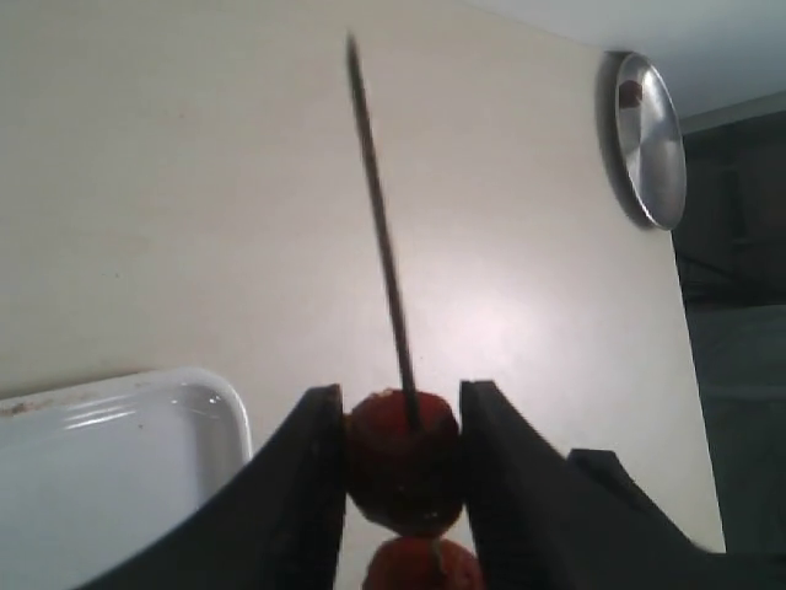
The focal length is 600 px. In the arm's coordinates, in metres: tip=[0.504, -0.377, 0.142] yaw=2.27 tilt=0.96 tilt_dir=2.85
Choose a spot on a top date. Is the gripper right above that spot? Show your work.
Top date: pixel (405, 462)
Going straight down, the gripper lands at: (399, 428)
Offset right in the picture ≈ -0.008 m
Offset up in the picture ≈ -0.004 m
Picture right, in the arm's axes = (cos(yaw), sin(yaw)) = (cos(2.27), sin(2.27)) = (-0.644, 0.765)
Picture up, in the arm's axes = (-sin(yaw), cos(yaw)) = (-0.765, -0.644)
Move = offset right × picture right + offset up × picture up = -0.008 × (-0.644, 0.765) + (-0.004) × (-0.765, -0.644) = (0.008, -0.004) m
Goal = tip + move = (0.504, -0.377) + (0.008, -0.004) = (0.512, -0.381) m
Length of the move = √(0.008² + (-0.004)²) = 0.009 m
Lined up (within 0.02 m)? 0.009 < 0.02, so yes
